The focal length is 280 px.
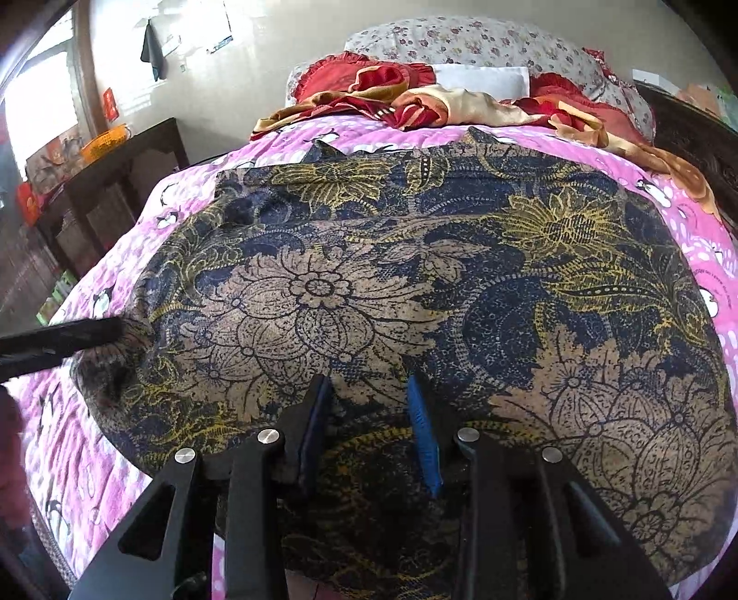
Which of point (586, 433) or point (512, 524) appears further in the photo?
point (586, 433)

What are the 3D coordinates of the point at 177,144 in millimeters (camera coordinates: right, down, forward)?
(-1187, -1019, 1223)

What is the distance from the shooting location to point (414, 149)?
20.4cm

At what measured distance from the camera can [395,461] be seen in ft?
0.293

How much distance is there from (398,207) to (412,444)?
0.154 m

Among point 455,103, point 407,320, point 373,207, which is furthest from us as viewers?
point 455,103

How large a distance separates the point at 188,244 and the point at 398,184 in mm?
188

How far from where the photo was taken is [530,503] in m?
0.053

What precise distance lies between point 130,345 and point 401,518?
19.4cm

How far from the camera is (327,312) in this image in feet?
0.470

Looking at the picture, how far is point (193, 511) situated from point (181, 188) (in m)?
0.430

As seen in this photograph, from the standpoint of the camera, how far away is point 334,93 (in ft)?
1.060

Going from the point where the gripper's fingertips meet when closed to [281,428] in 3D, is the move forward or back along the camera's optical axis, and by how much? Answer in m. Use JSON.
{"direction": "back", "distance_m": 0.047}

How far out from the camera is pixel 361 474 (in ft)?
0.281

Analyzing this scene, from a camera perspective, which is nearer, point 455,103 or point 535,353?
point 535,353

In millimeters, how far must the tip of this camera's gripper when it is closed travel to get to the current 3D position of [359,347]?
20

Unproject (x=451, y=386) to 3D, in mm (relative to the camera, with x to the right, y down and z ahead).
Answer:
(33, 31, 109)

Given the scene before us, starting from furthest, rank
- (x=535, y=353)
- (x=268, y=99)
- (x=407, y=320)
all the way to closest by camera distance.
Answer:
(x=268, y=99), (x=407, y=320), (x=535, y=353)

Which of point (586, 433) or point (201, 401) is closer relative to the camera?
point (586, 433)

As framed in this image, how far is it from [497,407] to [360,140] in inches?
10.47

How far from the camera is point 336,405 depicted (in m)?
0.114

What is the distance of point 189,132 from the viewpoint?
1195 millimetres

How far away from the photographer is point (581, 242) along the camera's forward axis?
130mm

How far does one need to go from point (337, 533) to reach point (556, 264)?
0.511 feet

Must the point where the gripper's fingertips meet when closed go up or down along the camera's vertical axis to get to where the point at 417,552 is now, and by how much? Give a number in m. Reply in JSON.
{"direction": "down", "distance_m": 0.042}

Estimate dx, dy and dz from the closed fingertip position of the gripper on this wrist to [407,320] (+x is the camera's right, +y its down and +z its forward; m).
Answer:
(0.017, -0.032, 0.003)

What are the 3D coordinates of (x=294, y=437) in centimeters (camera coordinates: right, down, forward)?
(-2.3, 3.9, 7.8)
